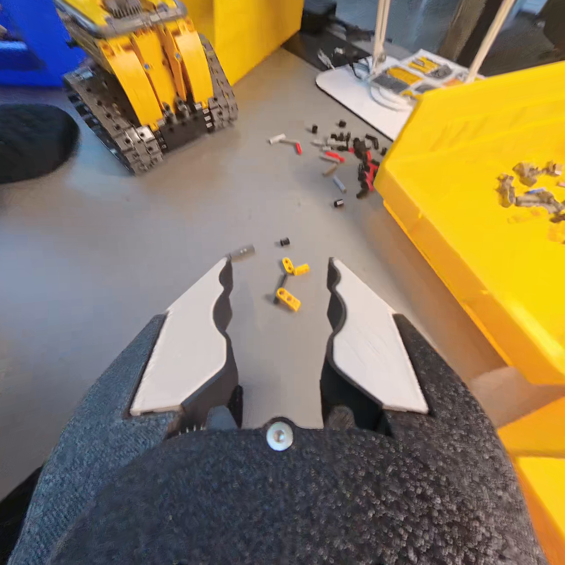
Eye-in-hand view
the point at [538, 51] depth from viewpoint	198.5 cm
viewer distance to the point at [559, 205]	25.2 cm
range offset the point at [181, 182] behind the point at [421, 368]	20.3 cm
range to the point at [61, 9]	20.5 cm
